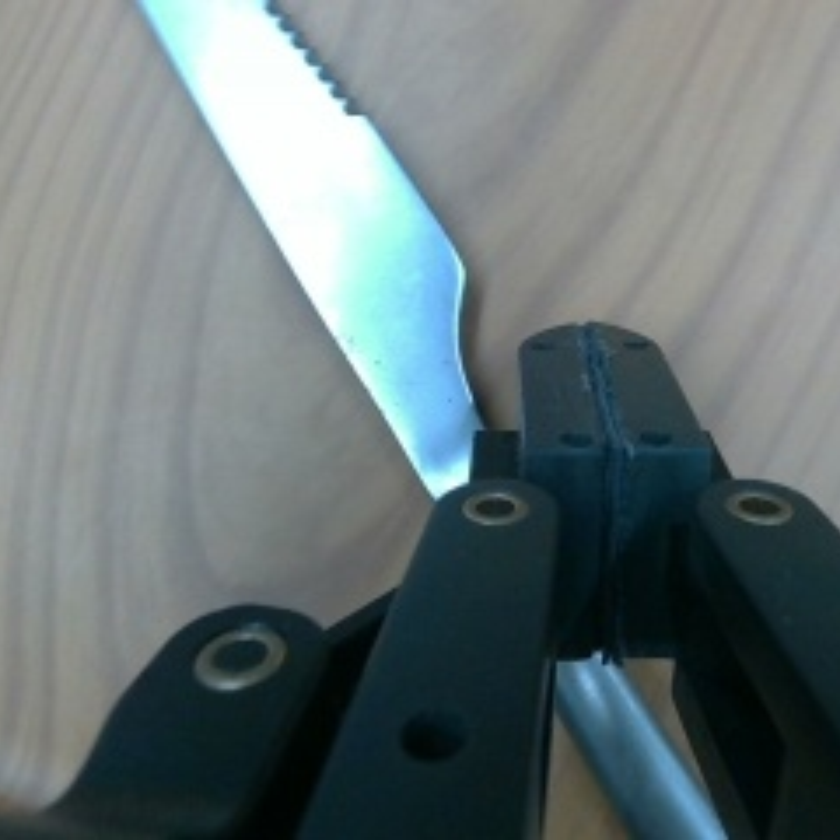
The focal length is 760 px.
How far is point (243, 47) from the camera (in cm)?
11.1
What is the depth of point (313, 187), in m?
0.111
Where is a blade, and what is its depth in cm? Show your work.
Pixel: (355, 229)
Endpoints: (285, 251), (405, 179)
Apparent size = √((405 − 285)² + (251 − 179)²) = 140 px
True size ≈ 2.0 cm
Distance = focal length × true size / apparent size = 760 × 2.0 / 140 = 10.9 cm
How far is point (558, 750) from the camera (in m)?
0.101
